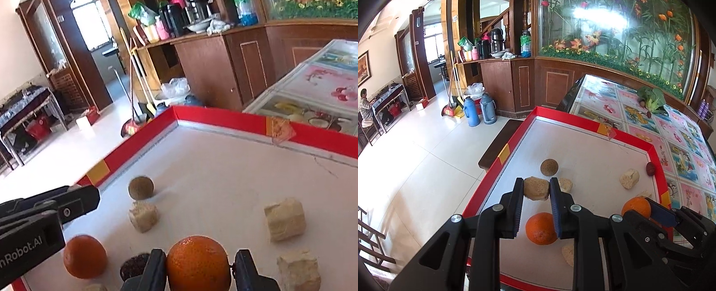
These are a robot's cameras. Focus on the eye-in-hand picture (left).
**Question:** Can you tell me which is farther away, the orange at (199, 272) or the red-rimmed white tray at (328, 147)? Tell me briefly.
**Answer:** The red-rimmed white tray is the more distant one.

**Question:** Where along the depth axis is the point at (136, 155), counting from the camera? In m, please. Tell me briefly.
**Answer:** Its depth is about 0.29m.

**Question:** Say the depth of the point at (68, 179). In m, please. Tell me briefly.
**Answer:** 2.11m from the camera.

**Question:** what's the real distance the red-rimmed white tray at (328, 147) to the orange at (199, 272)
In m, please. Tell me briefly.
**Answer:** Looks like 0.17m.

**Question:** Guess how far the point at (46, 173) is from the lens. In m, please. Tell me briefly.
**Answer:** Around 2.44m.

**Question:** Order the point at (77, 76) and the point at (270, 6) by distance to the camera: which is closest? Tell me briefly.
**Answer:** Looks like the point at (270, 6).

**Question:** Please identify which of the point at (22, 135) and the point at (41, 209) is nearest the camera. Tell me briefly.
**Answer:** It's the point at (41, 209).

